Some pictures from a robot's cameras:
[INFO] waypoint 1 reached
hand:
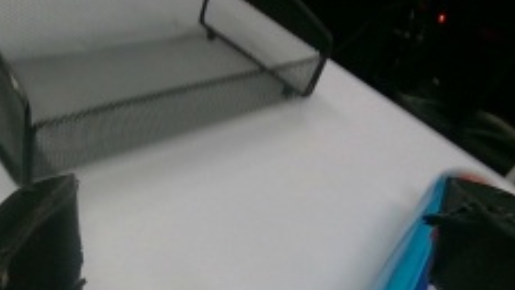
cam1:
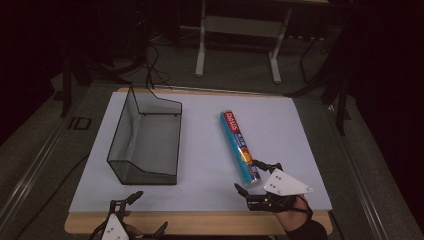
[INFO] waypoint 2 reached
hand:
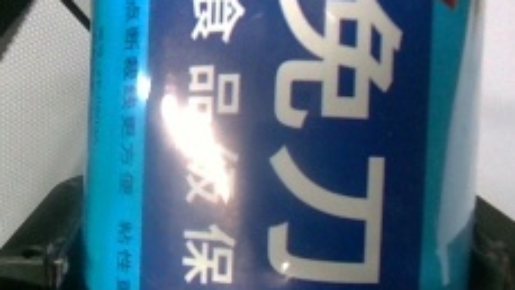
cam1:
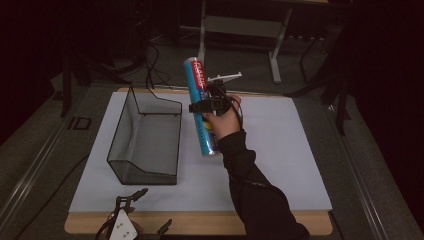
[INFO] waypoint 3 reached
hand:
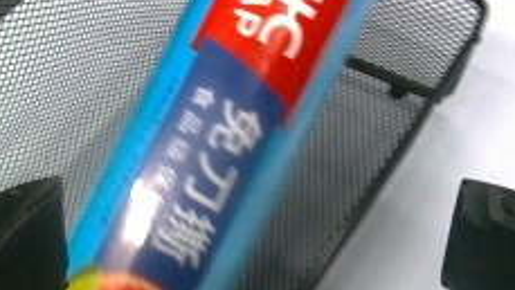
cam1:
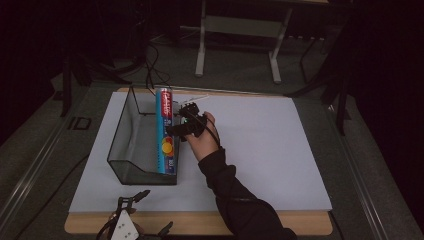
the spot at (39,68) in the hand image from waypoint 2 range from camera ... 389mm
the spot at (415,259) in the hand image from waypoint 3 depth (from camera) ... 235mm
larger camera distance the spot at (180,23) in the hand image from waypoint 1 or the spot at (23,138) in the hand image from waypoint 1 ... The spot at (180,23) in the hand image from waypoint 1
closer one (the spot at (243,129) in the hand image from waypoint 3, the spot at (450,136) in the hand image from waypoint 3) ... The spot at (243,129) in the hand image from waypoint 3
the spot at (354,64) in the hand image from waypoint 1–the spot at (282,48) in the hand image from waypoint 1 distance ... 1483mm
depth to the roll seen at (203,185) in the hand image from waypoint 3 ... 142mm
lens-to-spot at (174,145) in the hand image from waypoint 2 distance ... 61mm
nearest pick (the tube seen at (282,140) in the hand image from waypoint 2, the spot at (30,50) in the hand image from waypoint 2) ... The tube seen at (282,140) in the hand image from waypoint 2
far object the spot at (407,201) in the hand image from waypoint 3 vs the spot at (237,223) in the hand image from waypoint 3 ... The spot at (407,201) in the hand image from waypoint 3
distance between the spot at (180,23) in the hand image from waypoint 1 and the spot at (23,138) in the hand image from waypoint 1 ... 315mm
